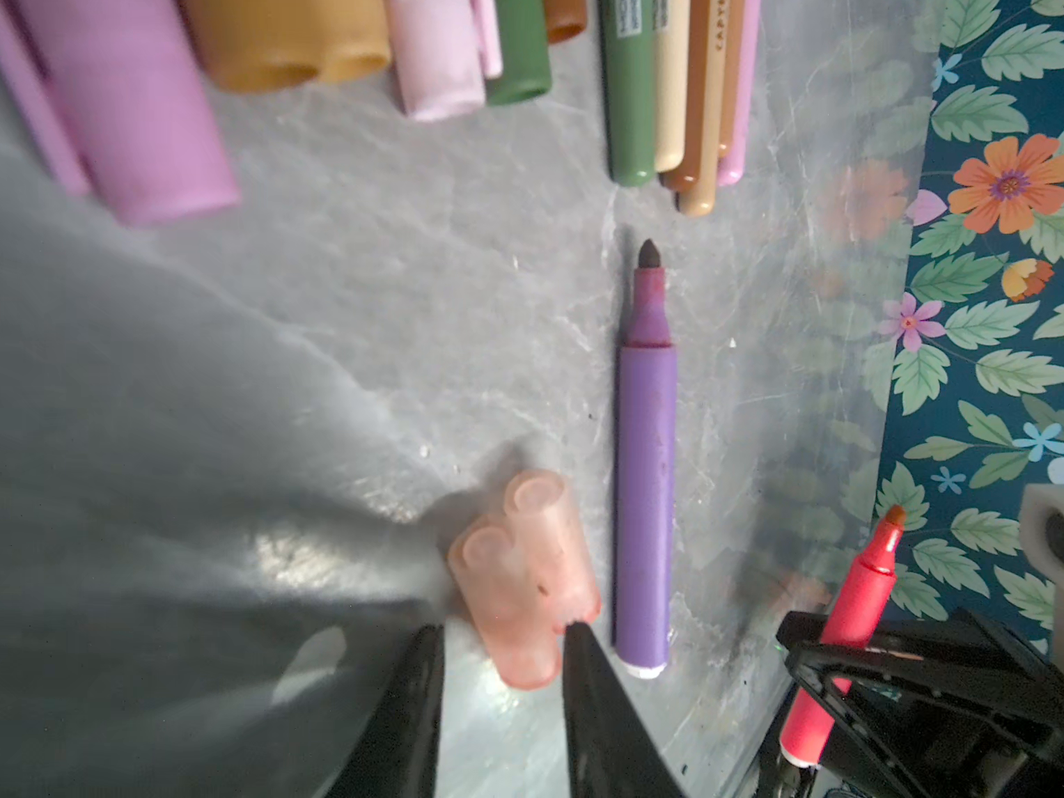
I want the one farther from the camera, the purple marker at <647, 372> or the red pen at <865, 593>. Tell me briefly. -> The farther one is the red pen.
The purple marker at <647, 372> length in inches? Tell me briefly. -> Approximately 4.8 in.
the purple marker at <647, 372> broader than 1.4 in
True or false? -> False.
